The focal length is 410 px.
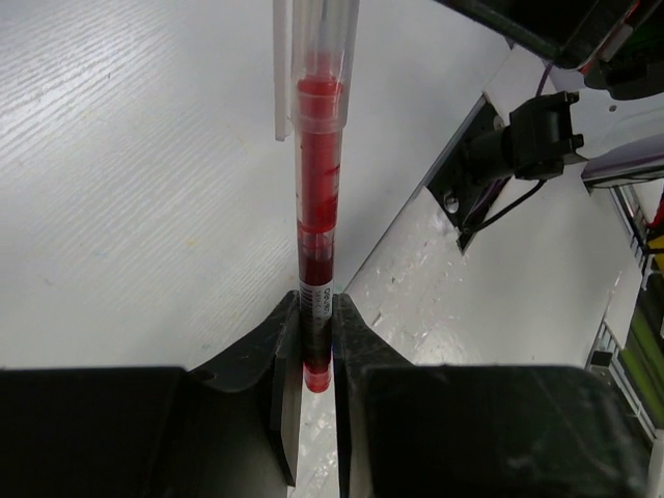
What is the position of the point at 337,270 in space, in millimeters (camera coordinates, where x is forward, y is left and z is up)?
(415, -3, -16)

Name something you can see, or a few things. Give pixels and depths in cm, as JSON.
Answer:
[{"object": "red pen", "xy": [316, 208], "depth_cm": 10.6}]

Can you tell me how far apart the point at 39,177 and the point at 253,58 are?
20.7cm

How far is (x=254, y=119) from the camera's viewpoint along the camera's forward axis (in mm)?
370

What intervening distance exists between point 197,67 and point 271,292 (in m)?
0.202

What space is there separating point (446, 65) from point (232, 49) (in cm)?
31.4

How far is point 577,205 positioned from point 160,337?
75.0cm

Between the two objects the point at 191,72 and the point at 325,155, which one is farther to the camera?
the point at 191,72

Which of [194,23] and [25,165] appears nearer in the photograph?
[25,165]

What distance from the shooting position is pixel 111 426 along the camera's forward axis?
0.032 metres

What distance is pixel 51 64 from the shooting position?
279 mm

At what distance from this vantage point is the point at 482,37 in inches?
23.74

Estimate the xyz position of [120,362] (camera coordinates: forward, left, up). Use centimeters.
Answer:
(29.2, 15.5, -7.8)

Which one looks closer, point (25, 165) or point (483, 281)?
point (25, 165)

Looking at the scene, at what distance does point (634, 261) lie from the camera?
0.895 m

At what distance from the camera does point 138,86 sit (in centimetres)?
31.2

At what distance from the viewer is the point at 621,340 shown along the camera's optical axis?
82.7 centimetres

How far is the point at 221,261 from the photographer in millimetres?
343
